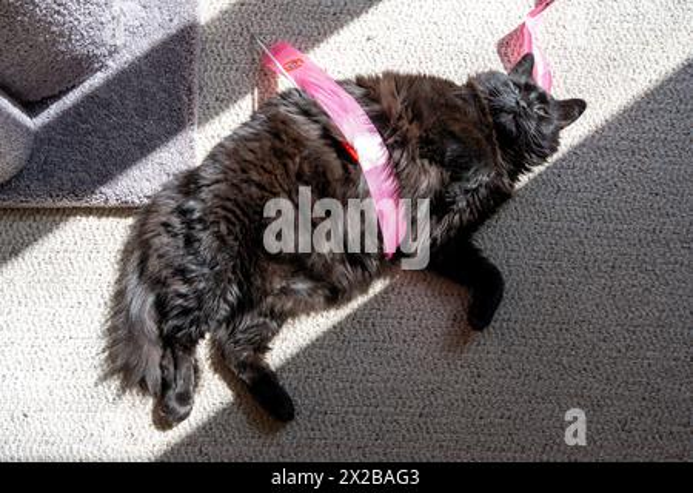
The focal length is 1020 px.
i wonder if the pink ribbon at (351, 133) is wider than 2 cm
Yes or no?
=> Yes.
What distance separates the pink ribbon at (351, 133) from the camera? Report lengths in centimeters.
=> 109.2 cm.
